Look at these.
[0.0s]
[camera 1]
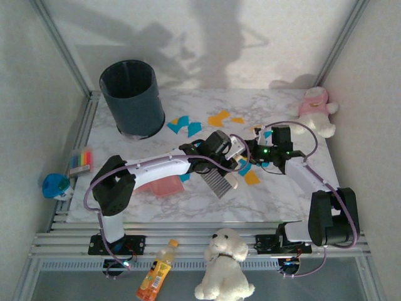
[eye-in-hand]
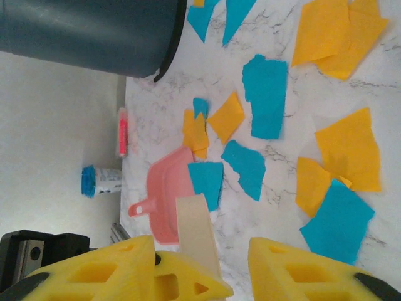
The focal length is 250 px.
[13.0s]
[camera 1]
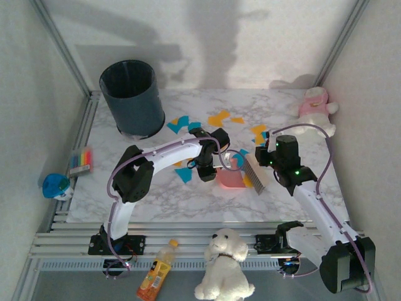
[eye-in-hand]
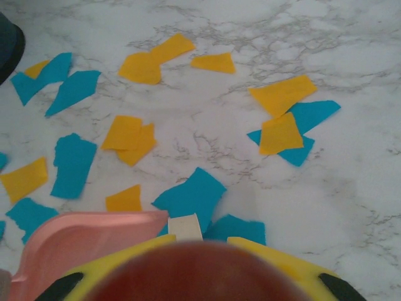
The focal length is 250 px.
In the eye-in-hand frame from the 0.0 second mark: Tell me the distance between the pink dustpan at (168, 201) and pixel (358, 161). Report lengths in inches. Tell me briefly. Just about 12.7 inches.
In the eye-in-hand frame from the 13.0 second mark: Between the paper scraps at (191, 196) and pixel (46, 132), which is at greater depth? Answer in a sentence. Pixel (46, 132) is further away.
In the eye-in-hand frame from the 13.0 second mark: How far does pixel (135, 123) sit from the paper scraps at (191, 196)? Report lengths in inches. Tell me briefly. About 5.0 inches.
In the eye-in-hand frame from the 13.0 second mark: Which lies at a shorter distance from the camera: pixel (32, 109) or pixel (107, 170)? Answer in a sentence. Pretty sure it's pixel (107, 170).
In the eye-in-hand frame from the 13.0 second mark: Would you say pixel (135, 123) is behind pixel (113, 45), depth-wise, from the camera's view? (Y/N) N
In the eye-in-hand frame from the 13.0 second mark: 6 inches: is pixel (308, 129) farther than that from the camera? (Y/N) Y
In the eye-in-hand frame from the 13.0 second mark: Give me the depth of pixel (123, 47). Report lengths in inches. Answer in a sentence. The depth is 15.8 inches.
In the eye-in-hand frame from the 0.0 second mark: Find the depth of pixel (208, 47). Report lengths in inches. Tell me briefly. Around 13.6 inches.
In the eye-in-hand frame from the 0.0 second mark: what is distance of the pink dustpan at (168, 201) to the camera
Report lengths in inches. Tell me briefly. About 17.3 inches from the camera.
